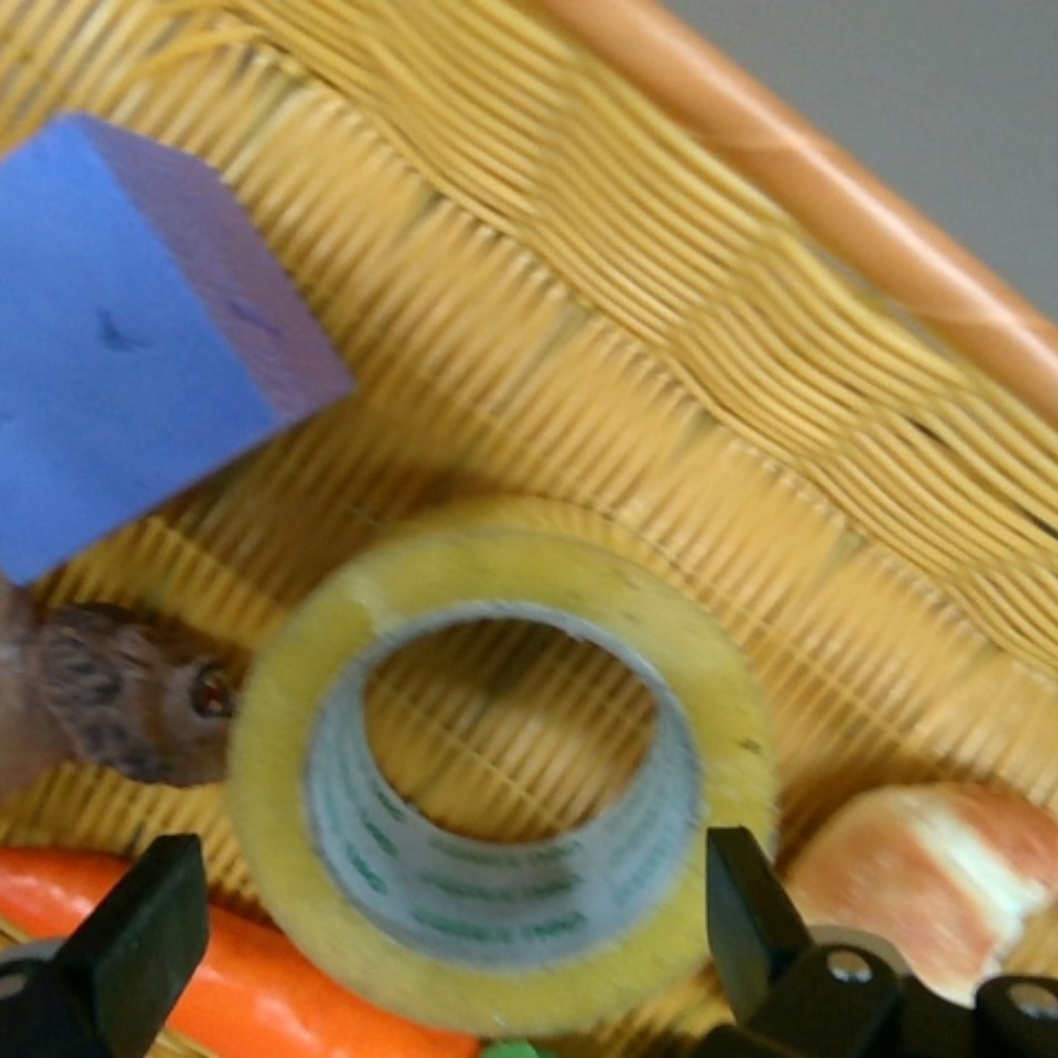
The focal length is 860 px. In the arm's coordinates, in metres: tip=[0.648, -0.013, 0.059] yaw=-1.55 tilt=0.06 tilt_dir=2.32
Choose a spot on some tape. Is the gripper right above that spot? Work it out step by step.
Tape: pixel (499, 761)
Where the gripper would land: (479, 731)
Gap right in the image ≈ 0.005 m
Gap up in the image ≈ -0.008 m
Image right, in the arm's axes = (cos(yaw), sin(yaw)) = (cos(-1.55), sin(-1.55)) = (0.021, -1.000)
Image up, in the arm's axes = (-sin(yaw), cos(yaw)) = (1.000, 0.021)
Move = gap right · image right + gap up · image up = 0.005 · (0.021, -1.000) + (-0.008) · (1.000, 0.021) = (-0.008, -0.005) m
New position = tip + move = (0.648, -0.013) + (-0.008, -0.005) = (0.640, -0.018) m
Distance to move = √((-0.008)² + (-0.005)²) = 0.009 m
Lined up (within 0.02 m)? 0.009 < 0.02, so yes
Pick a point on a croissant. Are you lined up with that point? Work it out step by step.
Croissant: pixel (940, 867)
Where the gripper would land: (479, 731)
Gap right in the image ≈ 0.104 m
Gap up in the image ≈ -0.019 m
Image right, in the arm's axes = (cos(yaw), sin(yaw)) = (cos(-1.55), sin(-1.55)) = (0.021, -1.000)
Image up, in the arm's axes = (-sin(yaw), cos(yaw)) = (1.000, 0.021)
Move = gap right · image right + gap up · image up = 0.104 · (0.021, -1.000) + (-0.019) · (1.000, 0.021) = (-0.017, -0.104) m
New position = tip + move = (0.648, -0.013) + (-0.017, -0.104) = (0.631, -0.117) m
Distance to move = √((-0.017)² + (-0.104)²) = 0.105 m
Lined up (within 0.02 m)? 0.105 ≥ 0.02, so no
